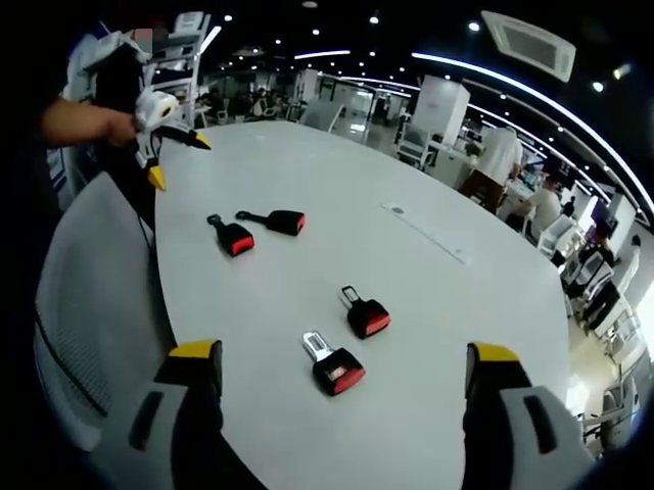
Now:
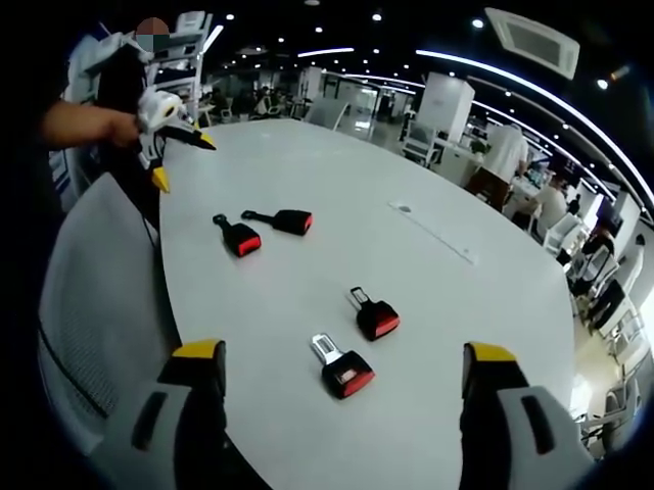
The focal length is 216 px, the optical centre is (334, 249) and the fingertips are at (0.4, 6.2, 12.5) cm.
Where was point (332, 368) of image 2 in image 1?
[322, 365]
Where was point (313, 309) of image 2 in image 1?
[306, 309]
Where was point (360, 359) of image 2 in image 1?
[350, 357]
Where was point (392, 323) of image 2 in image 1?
[383, 321]
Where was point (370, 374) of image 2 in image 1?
[360, 371]
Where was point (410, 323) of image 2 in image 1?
[401, 321]
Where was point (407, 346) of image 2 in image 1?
[400, 344]
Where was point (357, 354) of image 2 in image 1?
[347, 352]
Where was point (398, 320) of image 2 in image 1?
[388, 318]
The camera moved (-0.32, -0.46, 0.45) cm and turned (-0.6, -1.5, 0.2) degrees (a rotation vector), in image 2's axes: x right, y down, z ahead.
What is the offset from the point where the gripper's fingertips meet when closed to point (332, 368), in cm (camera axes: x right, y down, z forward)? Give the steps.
In image 1: (322, 365)
Lens distortion: too large to triangulate
Estimated depth ≈ 21.6 cm
Right of the camera ≈ -0.3 cm
Down from the camera ≈ 13.4 cm
From the fingertips = (right, down, depth) − fingertips = (-0.3, 13.4, 21.6) − (0.4, 6.2, 12.5) = (-0.7, 7.2, 9.1) cm
If I closed now, would that point be between the fingertips? no
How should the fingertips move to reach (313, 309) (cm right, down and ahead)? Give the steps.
In image 1: (306, 309)
Lens distortion: small
Corrected for the turn = (306, 309) rotated by (0.6, 1.5, -0.2) degrees = (312, 306)
Shift in y = 306 − 309 = -3 px, too small to triangulate
Estimated depth ≈ 30.1 cm
Right of the camera ≈ -3.1 cm
Down from the camera ≈ 8.7 cm
From the fingertips = (right, down, depth) − fingertips = (-3.1, 8.7, 30.1) − (0.4, 6.2, 12.5) = (-3.5, 2.5, 17.6) cm
If I closed now, would that point be between the fingertips? no
